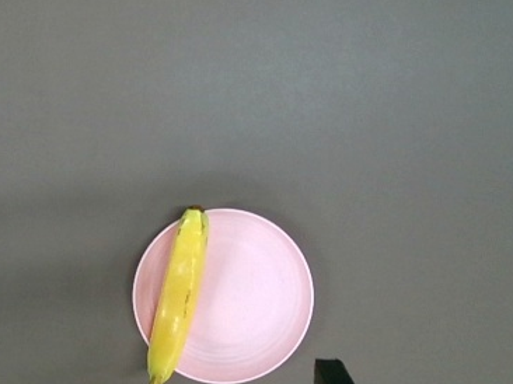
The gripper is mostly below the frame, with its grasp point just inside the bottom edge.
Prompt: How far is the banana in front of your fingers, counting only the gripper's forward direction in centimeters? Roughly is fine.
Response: 39

